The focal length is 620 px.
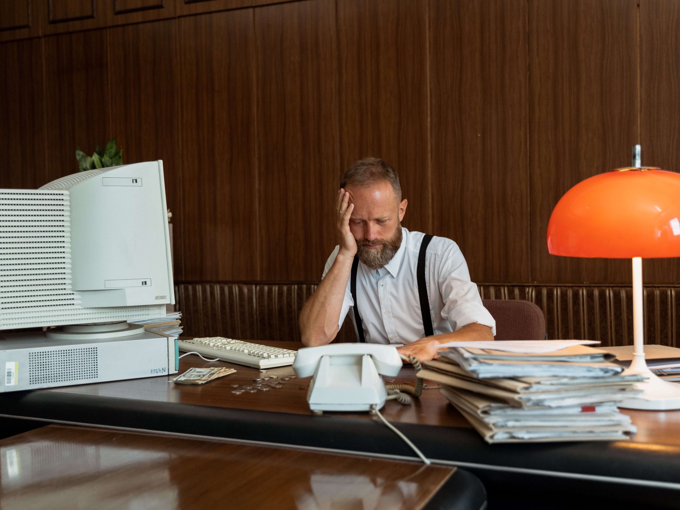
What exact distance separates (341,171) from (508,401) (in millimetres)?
3134

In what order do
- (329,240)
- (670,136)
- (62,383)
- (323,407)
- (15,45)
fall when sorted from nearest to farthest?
1. (323,407)
2. (62,383)
3. (670,136)
4. (329,240)
5. (15,45)

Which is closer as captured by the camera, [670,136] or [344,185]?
[344,185]

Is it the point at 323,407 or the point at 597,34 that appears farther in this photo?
the point at 597,34

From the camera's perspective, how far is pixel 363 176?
235cm

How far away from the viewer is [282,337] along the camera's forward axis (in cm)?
419

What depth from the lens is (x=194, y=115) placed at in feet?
14.7

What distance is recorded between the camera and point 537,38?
3.60m

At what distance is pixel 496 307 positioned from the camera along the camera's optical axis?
95.1 inches

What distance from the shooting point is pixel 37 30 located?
489cm

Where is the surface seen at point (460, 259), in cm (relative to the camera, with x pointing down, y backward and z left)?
(2, -239, -46)

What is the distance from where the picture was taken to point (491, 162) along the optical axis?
3.73m

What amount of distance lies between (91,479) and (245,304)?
3.26m

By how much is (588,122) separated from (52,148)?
393 cm

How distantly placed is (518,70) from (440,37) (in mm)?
528

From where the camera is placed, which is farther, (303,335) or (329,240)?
(329,240)

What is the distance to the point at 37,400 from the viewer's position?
1.54 metres

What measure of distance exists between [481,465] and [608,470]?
20 centimetres

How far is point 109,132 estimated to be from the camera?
4742 mm

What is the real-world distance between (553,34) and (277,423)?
313cm

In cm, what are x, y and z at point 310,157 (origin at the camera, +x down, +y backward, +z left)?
(-66, -417, 20)

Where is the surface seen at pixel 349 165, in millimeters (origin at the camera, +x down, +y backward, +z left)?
(-584, -4051, -60)

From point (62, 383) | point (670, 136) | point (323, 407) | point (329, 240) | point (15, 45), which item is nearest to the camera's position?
point (323, 407)
